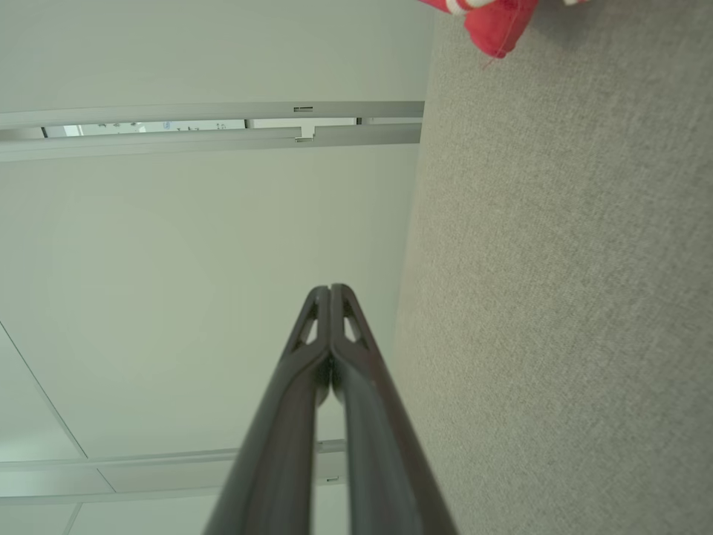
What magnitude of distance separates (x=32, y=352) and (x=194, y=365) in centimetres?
43.6

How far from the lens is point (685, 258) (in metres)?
0.131

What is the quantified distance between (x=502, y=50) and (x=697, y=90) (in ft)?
0.238

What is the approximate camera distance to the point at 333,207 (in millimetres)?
777

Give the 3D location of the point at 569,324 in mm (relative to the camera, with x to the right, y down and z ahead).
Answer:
(100, 27, 184)

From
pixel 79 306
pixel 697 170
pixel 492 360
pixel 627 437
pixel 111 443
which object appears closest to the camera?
pixel 697 170

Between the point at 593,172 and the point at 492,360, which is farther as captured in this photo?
the point at 492,360

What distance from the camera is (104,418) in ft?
3.414

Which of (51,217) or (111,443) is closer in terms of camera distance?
(51,217)

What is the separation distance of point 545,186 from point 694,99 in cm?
7.3

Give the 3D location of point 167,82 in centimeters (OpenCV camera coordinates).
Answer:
(-33.2, -32.8, 61.1)

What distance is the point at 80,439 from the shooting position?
1089 mm

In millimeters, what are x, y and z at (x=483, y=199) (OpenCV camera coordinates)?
(84, -45, 254)

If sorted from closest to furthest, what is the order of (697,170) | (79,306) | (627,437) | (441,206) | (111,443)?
(697,170) → (627,437) → (441,206) → (79,306) → (111,443)

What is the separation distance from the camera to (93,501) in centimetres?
123.9

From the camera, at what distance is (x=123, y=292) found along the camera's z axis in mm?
822

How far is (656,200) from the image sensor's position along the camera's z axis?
0.457ft

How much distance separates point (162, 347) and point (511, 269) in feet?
3.087

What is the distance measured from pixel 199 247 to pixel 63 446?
3.117 ft

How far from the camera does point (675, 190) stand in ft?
0.435

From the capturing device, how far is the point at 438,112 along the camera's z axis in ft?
1.090

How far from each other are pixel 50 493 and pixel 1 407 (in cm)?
49.4

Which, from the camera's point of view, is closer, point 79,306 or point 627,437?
point 627,437
